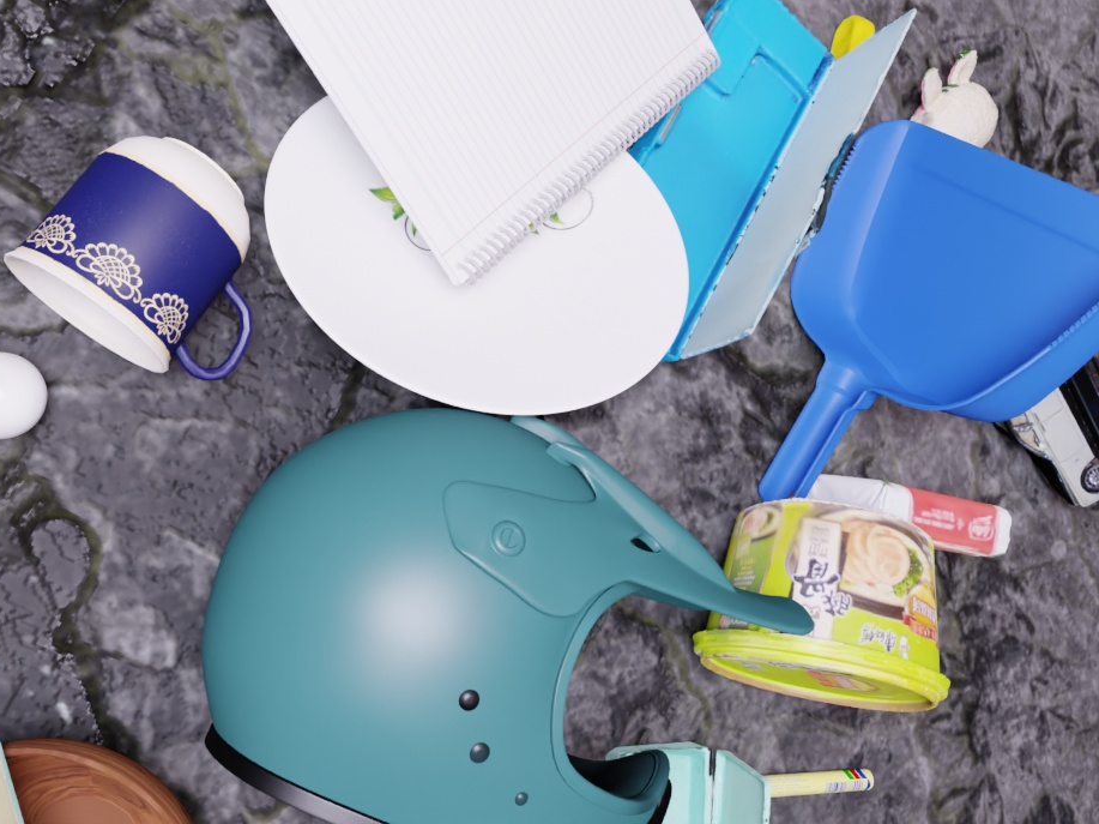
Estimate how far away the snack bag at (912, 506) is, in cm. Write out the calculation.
Edges: (808, 493), (1011, 538)
True span across the line of sight ≈ 13.7 cm
Apparent span = √((1011 - 808)² + (538 - 493)²) = 208 px
Focal length ≈ 1100 px
Distance from the camera = focal length · true span / apparent span = 1100 · 13.7 / 208 = 72.5 cm
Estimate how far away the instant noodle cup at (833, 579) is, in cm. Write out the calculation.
Edges: (692, 637), (939, 637)
True span across the line of sight ≈ 14.8 cm
Apparent span = 939 - 692 = 247 px
Distance from the camera = focal length · true span / apparent span = 1100 · 14.8 / 247 = 65.9 cm
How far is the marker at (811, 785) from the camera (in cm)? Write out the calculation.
Edges: (767, 786), (874, 779)
True span across the line of sight ≈ 7.0 cm
Apparent span = √((874 - 767)² + (786 - 779)²) = 107 px
Distance from the camera = focal length · true span / apparent span = 1100 · 7.0 / 107 = 72.0 cm
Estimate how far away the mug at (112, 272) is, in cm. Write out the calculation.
Edges: (65, 192), (241, 356)
True span across the line of sight ≈ 11.5 cm
Apparent span = √((241 - 65)² + (356 - 192)²) = 241 px
Distance from the camera = focal length · true span / apparent span = 1100 · 11.5 / 241 = 52.5 cm
